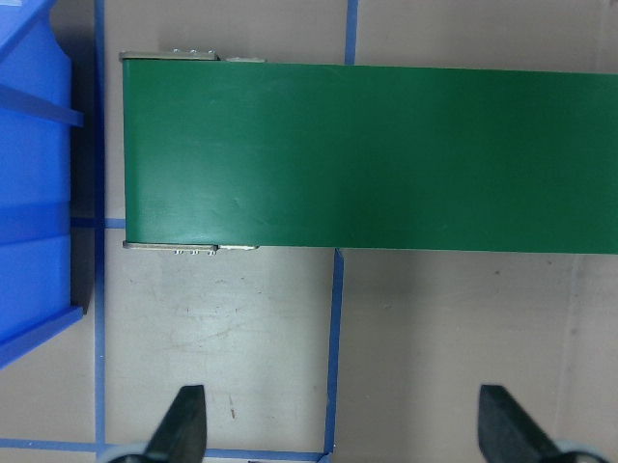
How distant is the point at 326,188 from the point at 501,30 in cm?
23.7

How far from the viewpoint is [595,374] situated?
46.7 centimetres

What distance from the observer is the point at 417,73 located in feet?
1.201

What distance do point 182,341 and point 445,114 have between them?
0.333m

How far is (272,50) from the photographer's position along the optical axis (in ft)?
1.404

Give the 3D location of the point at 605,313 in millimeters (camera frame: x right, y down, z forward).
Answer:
(303, 82, 459)

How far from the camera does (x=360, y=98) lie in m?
0.368

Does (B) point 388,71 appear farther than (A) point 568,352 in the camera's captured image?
No

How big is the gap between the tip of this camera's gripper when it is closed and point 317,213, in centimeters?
22.9

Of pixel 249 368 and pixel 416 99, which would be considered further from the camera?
pixel 249 368

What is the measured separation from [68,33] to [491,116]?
39.5cm

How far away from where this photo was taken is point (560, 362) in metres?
0.465

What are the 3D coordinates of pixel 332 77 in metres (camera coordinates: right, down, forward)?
(0.017, -0.127, 0.366)

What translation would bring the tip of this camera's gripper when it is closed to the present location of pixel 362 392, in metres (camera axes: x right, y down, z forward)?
(0.041, 0.108, 0.306)

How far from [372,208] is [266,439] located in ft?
0.899

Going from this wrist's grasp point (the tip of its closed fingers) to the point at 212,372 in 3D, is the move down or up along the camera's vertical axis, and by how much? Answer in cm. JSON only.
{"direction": "down", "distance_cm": 8.7}

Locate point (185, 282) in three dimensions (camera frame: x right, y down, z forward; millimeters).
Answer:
(-127, 49, 452)

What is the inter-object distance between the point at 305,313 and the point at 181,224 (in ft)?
0.521

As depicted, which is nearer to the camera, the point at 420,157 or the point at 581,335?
the point at 420,157

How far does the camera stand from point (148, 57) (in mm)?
360

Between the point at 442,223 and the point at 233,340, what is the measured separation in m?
0.239

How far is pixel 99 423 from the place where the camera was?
1.534 feet

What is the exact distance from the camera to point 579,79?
1.209ft

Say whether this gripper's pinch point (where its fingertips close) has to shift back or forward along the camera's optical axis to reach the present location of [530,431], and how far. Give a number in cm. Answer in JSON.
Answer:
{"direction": "back", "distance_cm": 4.5}

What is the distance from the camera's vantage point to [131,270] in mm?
450
